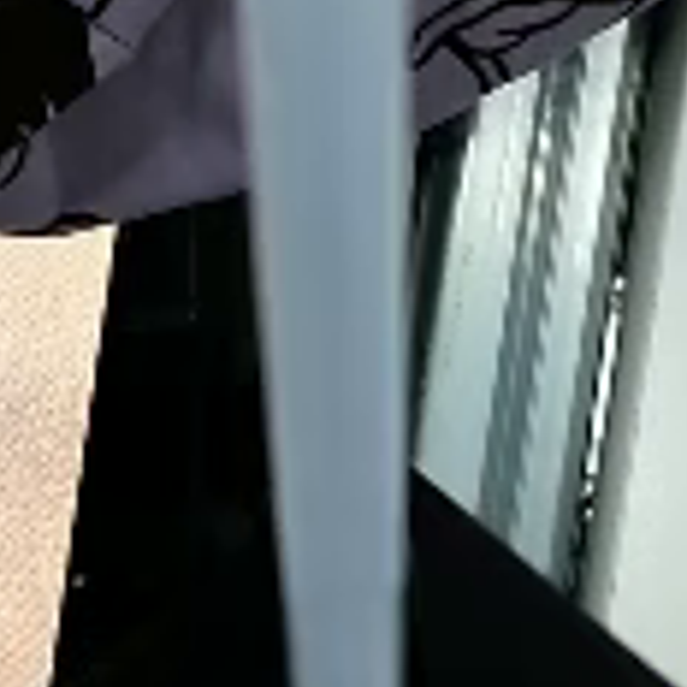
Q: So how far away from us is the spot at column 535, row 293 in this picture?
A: About 290 mm.
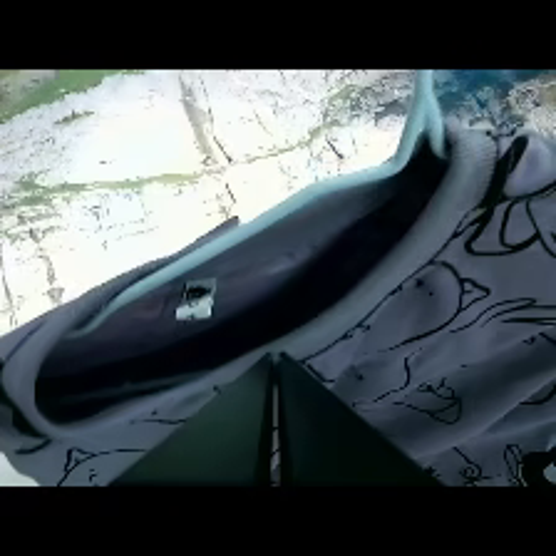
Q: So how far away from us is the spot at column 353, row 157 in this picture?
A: About 828 mm.
